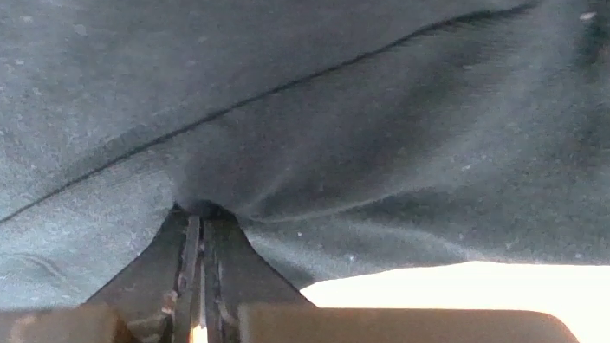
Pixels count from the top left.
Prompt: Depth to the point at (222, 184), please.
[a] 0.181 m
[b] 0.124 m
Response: b

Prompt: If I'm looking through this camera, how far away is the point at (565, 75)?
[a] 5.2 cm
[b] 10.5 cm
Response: b

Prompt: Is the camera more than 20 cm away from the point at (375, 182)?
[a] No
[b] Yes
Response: a

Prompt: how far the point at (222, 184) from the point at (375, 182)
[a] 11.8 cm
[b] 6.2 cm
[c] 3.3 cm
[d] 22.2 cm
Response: c

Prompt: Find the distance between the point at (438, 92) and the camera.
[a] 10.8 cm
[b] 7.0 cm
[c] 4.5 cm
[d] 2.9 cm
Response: a

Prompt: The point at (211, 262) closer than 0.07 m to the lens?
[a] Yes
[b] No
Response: b

